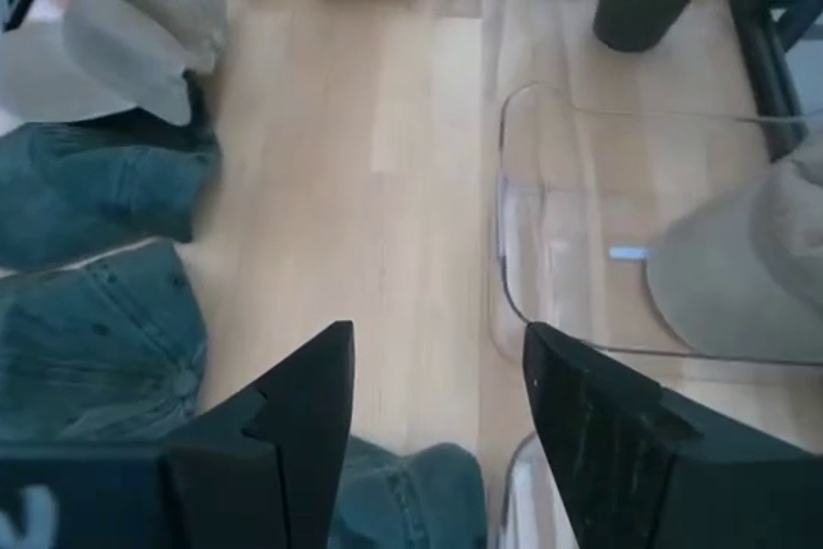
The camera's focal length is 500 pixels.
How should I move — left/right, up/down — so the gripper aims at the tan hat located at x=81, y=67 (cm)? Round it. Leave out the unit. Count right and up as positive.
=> [-25, 7]
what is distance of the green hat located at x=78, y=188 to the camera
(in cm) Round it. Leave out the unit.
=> 37
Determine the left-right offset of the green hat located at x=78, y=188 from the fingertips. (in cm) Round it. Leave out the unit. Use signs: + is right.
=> -25
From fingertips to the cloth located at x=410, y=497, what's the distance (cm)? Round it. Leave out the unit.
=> 19
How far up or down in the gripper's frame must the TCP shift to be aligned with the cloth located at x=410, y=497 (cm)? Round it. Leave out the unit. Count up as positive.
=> -15
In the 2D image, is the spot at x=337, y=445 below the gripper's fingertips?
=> yes
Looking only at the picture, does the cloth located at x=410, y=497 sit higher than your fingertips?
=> no
